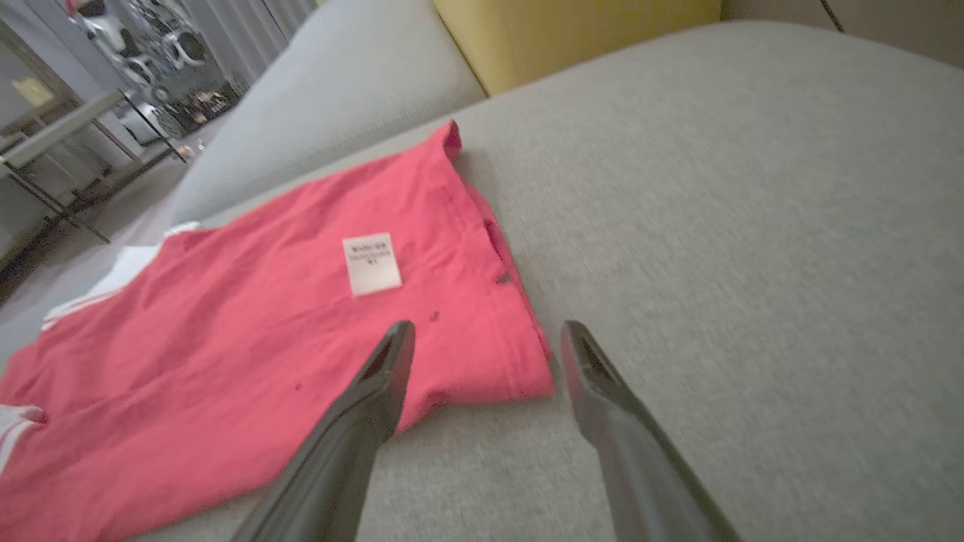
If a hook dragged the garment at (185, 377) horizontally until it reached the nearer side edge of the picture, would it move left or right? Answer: left
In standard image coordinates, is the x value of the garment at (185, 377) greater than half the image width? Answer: no
